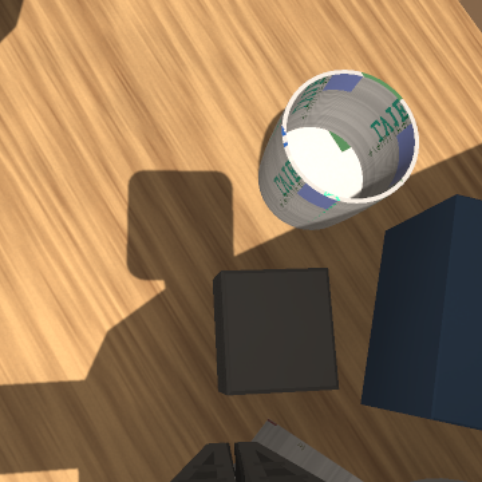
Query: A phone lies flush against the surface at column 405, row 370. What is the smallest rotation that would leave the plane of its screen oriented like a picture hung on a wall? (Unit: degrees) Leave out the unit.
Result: 0
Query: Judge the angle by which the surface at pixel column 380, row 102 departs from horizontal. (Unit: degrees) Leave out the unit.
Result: 89
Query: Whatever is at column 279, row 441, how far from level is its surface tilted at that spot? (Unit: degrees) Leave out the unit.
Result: 74
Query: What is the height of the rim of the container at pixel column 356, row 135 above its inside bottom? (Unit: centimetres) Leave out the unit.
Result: 3.2
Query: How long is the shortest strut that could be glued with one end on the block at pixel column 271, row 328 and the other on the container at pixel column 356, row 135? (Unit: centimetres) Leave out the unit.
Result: 1.4
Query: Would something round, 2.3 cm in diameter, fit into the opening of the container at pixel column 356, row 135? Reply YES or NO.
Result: YES
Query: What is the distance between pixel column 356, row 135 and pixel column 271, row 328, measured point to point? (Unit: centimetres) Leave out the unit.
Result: 6.7
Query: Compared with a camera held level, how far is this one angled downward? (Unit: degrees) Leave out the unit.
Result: 75
